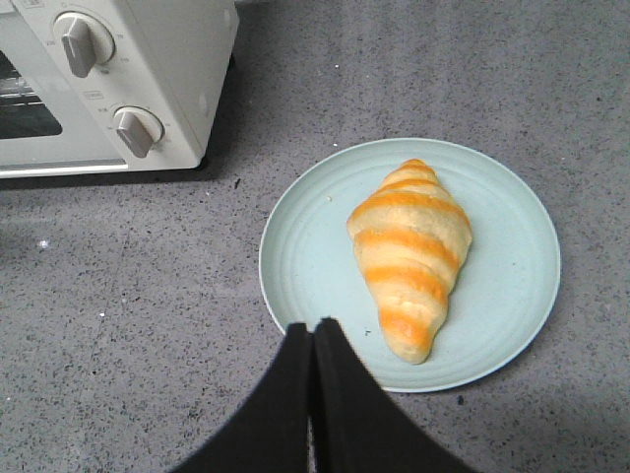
Would the bread make it through a 20 centimeters-wide passage? (yes/no)
=> yes
Estimate depth: the pale green plate. Use cm.
=> 35.0 centimeters
Where along the depth axis is the bread, counting from the camera in cm?
=> 30.8 centimeters
